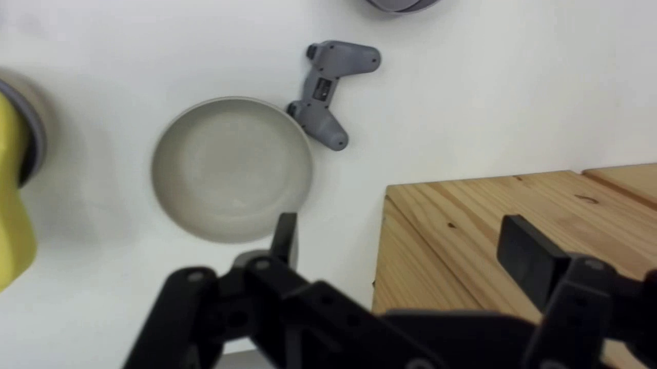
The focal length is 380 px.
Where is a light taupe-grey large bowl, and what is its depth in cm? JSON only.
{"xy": [231, 169], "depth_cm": 54.7}
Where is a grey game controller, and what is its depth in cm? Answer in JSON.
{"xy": [341, 59], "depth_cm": 49.6}
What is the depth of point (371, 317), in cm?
8.6
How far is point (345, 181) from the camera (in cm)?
61.6
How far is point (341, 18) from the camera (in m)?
0.51
